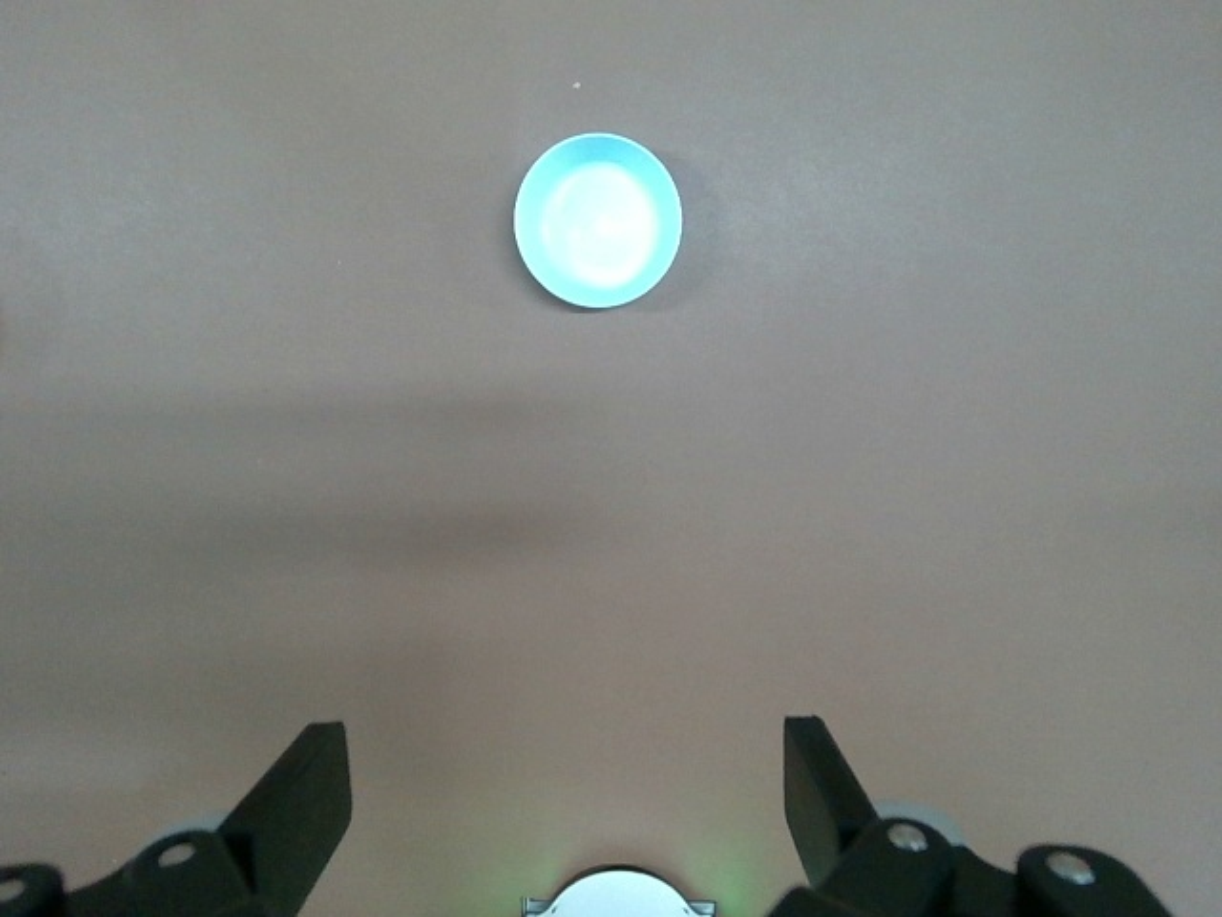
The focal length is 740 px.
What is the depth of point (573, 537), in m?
0.623
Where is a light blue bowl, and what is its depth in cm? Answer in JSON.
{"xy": [596, 211], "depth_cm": 56.4}
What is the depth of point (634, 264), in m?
0.571
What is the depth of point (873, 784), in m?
0.673
